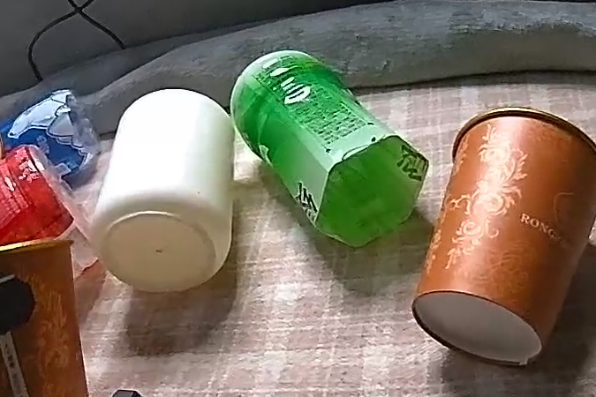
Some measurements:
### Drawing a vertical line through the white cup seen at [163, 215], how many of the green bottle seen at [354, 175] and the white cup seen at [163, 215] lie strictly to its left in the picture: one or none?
None

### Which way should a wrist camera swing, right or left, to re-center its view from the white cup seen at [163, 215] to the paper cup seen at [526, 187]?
Right

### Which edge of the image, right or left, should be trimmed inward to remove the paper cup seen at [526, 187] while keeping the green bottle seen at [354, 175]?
Right

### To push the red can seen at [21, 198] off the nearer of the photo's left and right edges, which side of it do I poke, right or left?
Right

